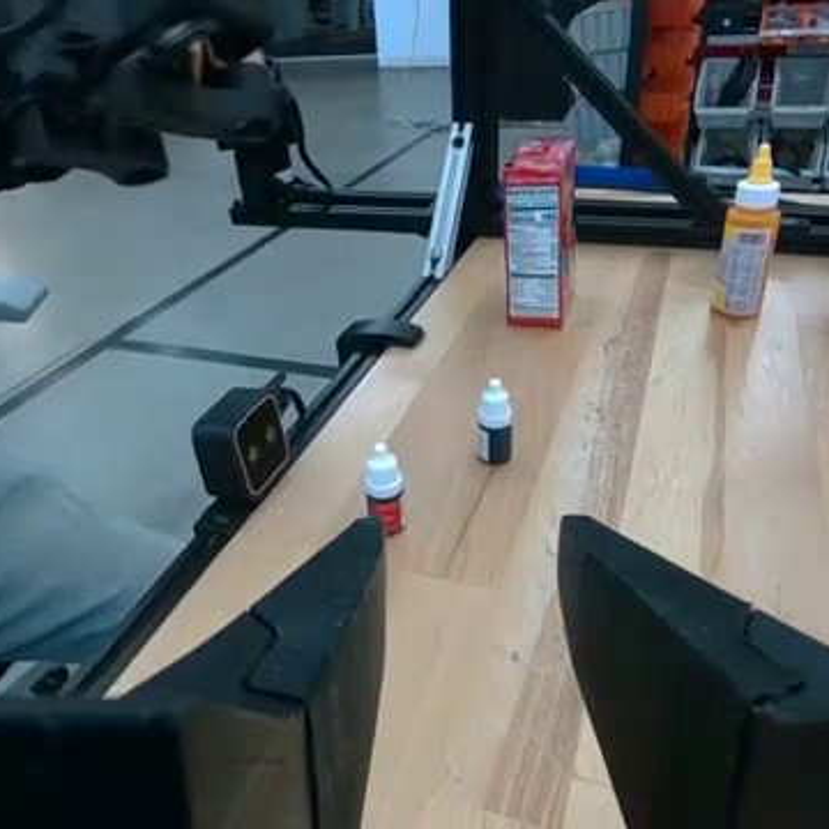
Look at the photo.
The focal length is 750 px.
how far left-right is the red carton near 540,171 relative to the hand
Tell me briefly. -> Just about 0.09 m to the right.
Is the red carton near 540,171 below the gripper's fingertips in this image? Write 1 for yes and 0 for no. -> 0.
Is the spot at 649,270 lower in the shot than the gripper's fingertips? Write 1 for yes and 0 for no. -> 0.
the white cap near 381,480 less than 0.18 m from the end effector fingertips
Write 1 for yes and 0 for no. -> 0
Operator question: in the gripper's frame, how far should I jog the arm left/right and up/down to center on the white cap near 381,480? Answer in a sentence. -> Shift 0.02 m to the left and 0.10 m down.
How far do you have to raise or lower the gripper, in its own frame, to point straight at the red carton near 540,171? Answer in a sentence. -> The red carton near 540,171 is 0.04 m up.
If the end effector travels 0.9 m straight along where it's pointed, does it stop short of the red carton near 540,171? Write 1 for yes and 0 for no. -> 0
